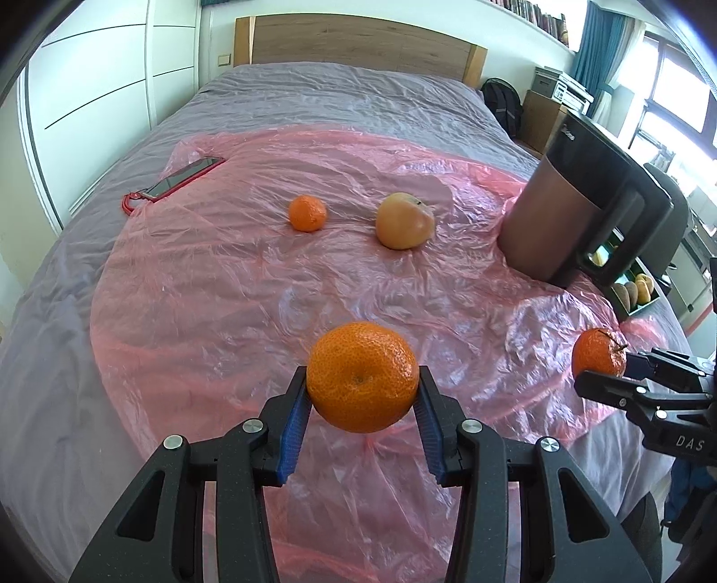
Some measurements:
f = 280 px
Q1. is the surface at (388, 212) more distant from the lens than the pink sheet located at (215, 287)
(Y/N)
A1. Y

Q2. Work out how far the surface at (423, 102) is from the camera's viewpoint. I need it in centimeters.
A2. Approx. 98.5 cm

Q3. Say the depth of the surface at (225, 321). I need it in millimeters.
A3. Approx. 214 mm

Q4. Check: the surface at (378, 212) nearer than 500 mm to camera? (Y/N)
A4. Y

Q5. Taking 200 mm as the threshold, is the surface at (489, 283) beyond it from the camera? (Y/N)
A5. Y

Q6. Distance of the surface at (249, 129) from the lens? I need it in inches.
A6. Approx. 20.0 in

